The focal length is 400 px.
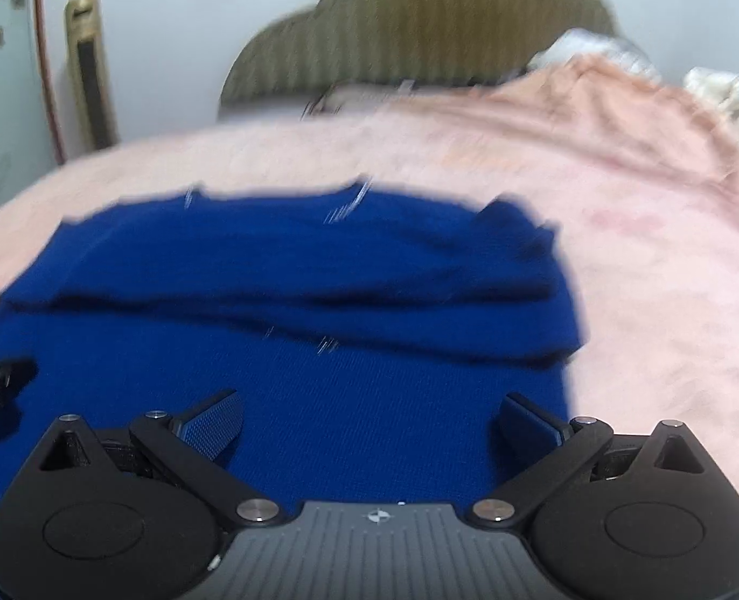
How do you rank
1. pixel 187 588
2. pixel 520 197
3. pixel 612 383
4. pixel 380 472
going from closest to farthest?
pixel 187 588 → pixel 380 472 → pixel 612 383 → pixel 520 197

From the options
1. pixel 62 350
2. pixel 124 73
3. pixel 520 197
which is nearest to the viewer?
pixel 62 350

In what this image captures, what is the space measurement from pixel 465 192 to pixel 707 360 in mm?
246

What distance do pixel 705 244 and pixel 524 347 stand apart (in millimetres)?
240

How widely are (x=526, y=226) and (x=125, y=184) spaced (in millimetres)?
495

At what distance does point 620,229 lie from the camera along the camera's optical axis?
27.8 centimetres

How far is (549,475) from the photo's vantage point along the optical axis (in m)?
0.07

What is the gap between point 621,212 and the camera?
30.1 centimetres

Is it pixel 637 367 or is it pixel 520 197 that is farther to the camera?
pixel 520 197

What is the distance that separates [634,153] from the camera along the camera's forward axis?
400 millimetres

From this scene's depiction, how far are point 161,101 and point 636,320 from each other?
160.2 centimetres

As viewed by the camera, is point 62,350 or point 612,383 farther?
point 62,350

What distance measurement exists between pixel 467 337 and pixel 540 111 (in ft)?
1.78

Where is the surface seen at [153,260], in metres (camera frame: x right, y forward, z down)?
(-0.149, 0.248, -0.027)

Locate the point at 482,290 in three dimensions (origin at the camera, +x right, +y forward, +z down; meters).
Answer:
(0.059, 0.204, -0.005)

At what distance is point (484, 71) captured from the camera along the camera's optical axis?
1.39 metres

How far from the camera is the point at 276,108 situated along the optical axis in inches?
53.58

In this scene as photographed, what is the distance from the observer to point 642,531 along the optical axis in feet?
0.14

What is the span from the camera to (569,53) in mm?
655

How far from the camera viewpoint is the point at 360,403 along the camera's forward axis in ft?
0.53

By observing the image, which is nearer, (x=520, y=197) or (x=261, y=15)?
(x=520, y=197)

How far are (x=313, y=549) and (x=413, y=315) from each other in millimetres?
160

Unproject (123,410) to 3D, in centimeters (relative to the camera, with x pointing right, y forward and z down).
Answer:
(-11.5, 15.7, 5.2)
